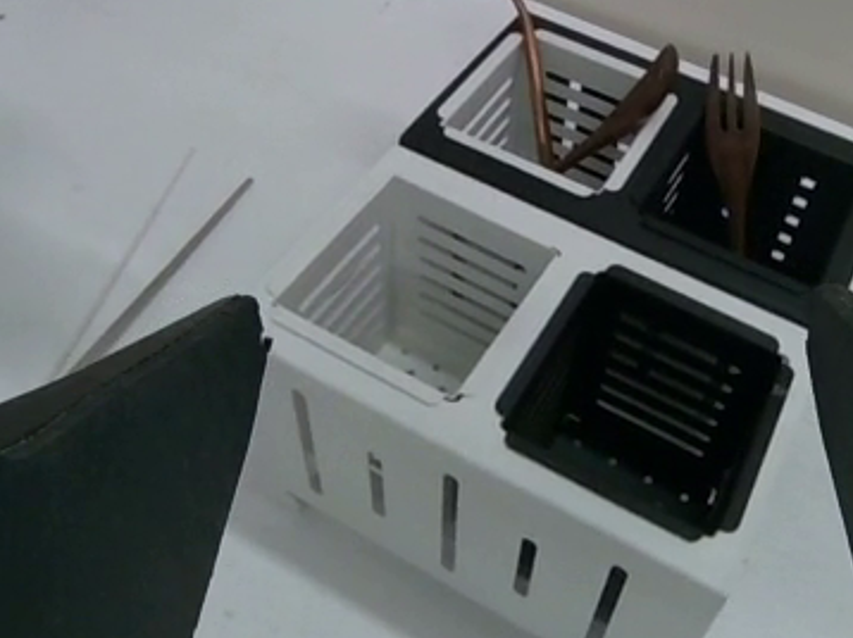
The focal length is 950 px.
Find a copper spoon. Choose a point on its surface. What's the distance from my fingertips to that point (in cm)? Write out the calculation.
Where the fingertips would meet: pixel (533, 311), depth ≈ 14.9 cm
Copper spoon: pixel (649, 89), depth ≈ 40.5 cm
Ahead = object depth - fingertip depth = 40.5 - 14.9 = 25.6 cm
Right of the fingertips ≈ 4.1 cm
Down from the fingertips ≈ -6.2 cm
Total distance = √(ahead² + right² + down²) = √(25.6² + 4.1² + (-6.2)²) = 26.7 cm
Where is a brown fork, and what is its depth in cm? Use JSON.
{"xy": [735, 124], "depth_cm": 41.2}
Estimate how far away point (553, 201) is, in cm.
37.1
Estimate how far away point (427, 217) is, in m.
0.38
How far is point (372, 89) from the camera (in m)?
0.60
